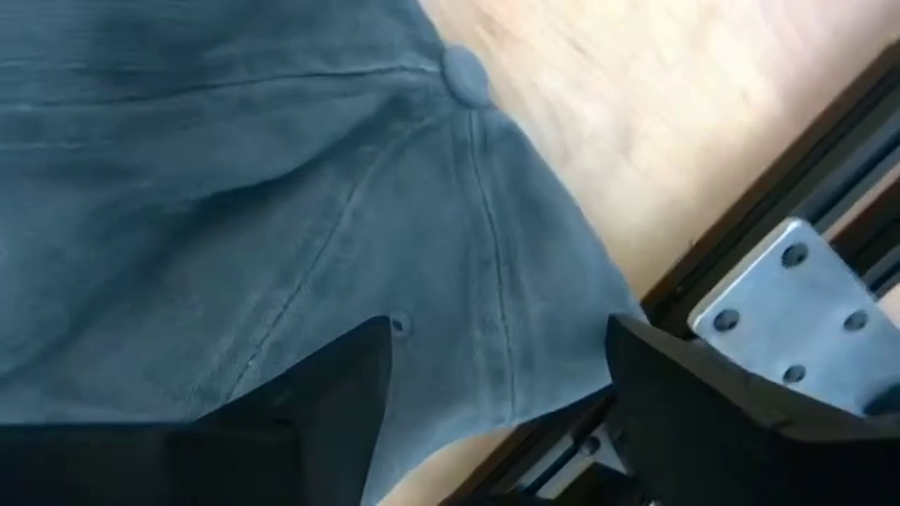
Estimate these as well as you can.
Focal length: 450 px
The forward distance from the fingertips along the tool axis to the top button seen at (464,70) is 0.040 m.
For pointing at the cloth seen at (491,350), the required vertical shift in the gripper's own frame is down.
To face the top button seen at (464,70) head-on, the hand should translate 0.007 m left and 0.059 m up.
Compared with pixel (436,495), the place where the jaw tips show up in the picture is higher.
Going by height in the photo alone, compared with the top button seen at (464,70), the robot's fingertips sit lower.
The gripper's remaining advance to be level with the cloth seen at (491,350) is 0.025 m.
